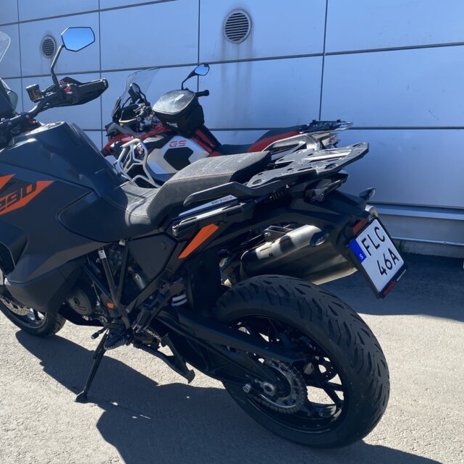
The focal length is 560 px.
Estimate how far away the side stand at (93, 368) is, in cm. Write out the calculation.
Edge pixels: (108, 333), (79, 403)
Physical span ~ 30.9 cm
Span in pixels = sqrt((108 - 79)**2 + (403 - 333)**2) = 76 px
Distance from the camera = focal length * physical span / span in pixels = 560 * 30.9 / 76 = 227.7 cm
